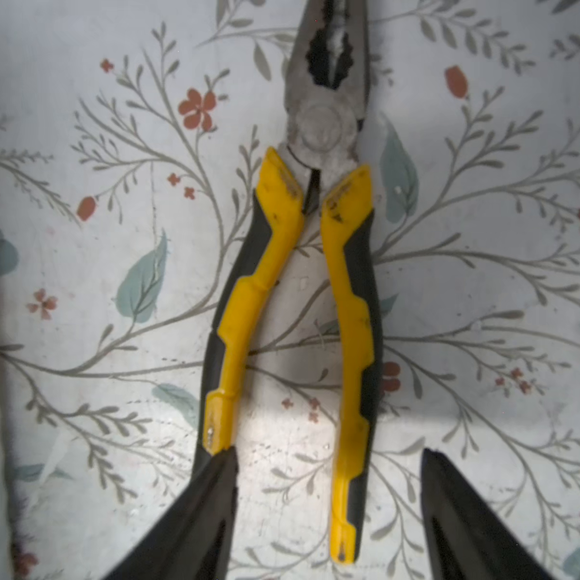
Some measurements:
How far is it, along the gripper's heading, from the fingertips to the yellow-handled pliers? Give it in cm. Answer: 3.6 cm.
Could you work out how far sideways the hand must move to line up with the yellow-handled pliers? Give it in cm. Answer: Left: 0.7 cm.
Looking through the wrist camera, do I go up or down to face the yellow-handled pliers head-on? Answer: Up.
